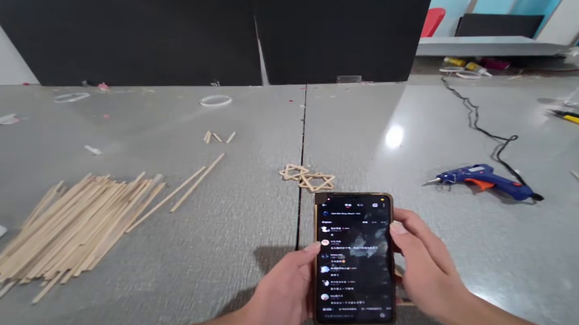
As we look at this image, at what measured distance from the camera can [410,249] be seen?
0.211 metres

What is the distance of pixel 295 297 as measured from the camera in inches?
8.87

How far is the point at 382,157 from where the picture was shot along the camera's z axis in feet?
1.650

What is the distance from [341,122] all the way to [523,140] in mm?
404

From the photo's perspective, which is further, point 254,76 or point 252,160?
point 254,76

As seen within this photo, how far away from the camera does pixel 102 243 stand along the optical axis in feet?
1.225

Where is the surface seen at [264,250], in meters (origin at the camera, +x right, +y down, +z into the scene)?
(-0.033, 0.156, 0.339)

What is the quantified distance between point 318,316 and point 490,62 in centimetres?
122.9

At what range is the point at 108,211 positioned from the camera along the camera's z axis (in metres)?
0.422

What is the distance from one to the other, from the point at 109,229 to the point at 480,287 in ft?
1.637

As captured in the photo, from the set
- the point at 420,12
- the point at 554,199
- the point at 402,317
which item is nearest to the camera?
the point at 402,317

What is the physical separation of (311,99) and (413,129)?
32.1 centimetres

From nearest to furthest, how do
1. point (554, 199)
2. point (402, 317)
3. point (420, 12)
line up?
1. point (402, 317)
2. point (554, 199)
3. point (420, 12)

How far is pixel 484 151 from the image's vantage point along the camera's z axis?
0.501m

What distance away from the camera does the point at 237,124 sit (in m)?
0.657

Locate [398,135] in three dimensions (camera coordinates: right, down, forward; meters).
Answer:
(0.246, -0.081, 0.570)

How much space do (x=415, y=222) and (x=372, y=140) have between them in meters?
0.358

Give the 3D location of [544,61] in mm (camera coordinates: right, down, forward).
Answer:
(972, -512, 945)

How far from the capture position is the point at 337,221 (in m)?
0.247

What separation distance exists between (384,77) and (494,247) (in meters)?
0.741

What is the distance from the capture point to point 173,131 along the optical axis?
0.650 meters

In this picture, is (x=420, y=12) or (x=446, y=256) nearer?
(x=446, y=256)

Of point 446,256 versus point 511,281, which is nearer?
point 446,256
